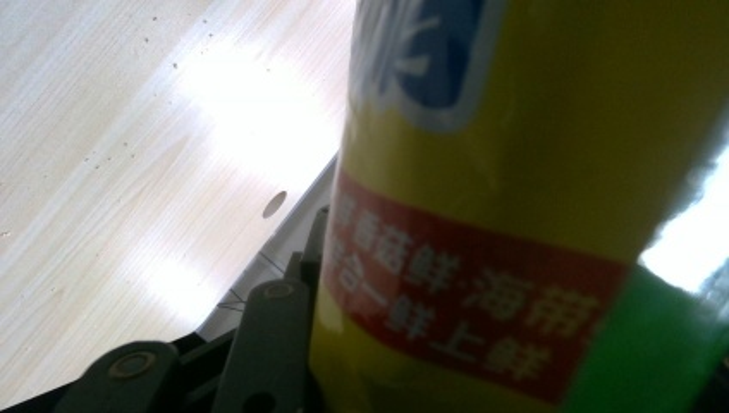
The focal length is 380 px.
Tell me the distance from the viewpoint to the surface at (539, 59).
Maybe 4.5 centimetres.

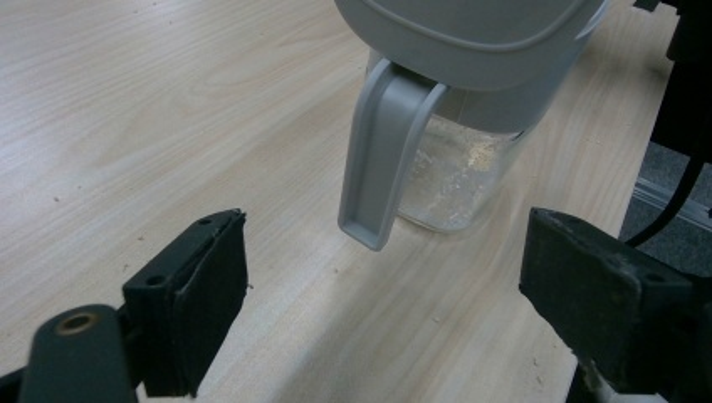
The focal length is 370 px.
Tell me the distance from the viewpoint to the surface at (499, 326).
Maybe 15.8 centimetres.

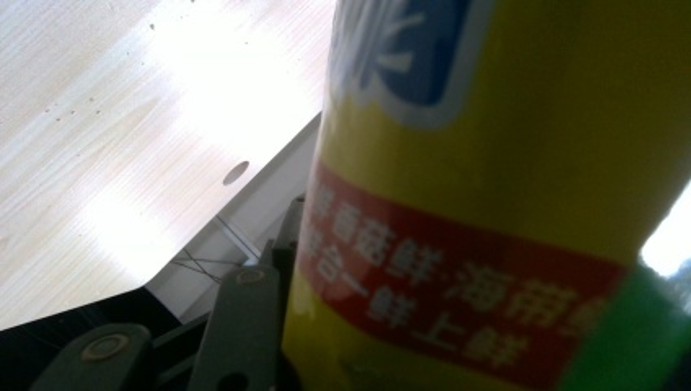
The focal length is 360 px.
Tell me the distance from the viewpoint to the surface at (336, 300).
Maybe 5.6 centimetres.

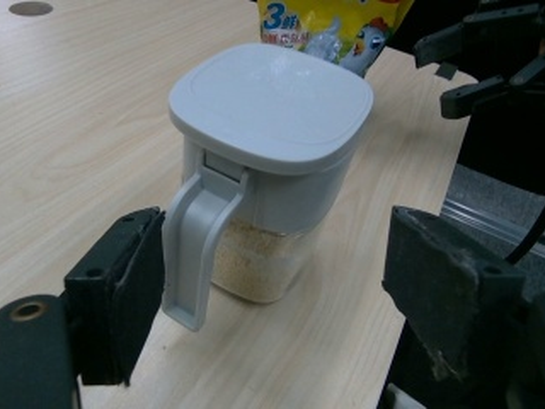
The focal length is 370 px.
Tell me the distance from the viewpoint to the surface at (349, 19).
Maybe 29.6 centimetres.

